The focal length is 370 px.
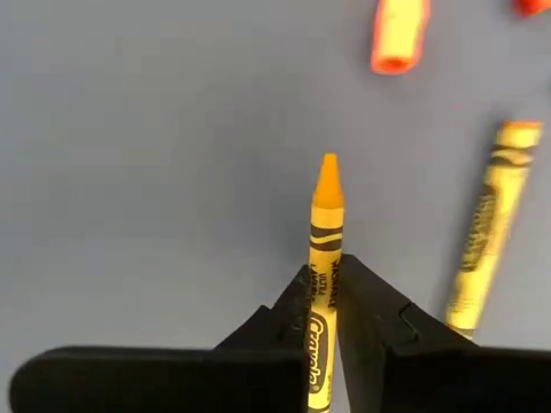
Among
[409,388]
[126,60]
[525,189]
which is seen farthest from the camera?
[525,189]

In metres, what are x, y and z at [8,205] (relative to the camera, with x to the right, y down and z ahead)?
(-0.075, 0.000, 0.103)

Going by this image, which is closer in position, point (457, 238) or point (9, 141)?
point (9, 141)

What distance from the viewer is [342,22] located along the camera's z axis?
9.8cm

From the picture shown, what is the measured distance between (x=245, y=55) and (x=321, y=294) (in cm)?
6.5

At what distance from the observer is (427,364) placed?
0.048 meters

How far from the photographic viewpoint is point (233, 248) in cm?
11.5

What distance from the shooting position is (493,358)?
3.6cm

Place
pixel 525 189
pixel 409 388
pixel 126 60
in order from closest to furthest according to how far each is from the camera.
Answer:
pixel 409 388, pixel 126 60, pixel 525 189

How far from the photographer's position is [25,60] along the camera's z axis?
0.092m

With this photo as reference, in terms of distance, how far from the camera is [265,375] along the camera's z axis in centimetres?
3.4

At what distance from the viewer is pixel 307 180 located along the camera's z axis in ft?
0.364

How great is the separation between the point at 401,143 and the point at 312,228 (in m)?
0.039

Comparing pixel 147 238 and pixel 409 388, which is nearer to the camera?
pixel 409 388

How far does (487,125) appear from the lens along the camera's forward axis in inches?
4.43

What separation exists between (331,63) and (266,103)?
0.021 meters

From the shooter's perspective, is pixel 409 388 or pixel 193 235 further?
pixel 193 235

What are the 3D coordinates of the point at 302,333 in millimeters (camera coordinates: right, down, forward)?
(5, 21, 62)

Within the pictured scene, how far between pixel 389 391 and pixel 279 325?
2.0 centimetres

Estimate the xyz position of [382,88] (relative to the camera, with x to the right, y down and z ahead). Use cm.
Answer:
(3.0, -3.3, 10.5)

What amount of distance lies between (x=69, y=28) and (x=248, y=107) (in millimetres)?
48

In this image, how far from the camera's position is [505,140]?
0.357 ft

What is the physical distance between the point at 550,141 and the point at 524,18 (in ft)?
0.126
